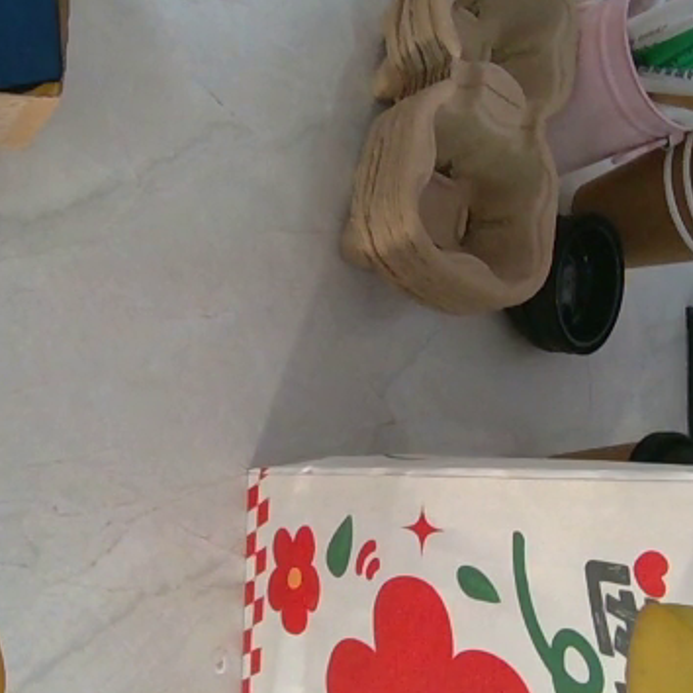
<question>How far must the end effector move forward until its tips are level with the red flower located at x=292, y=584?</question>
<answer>19 centimeters</answer>
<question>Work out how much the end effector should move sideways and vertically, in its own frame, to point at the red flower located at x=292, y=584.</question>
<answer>1 centimeter to the left / 17 centimeters down</answer>
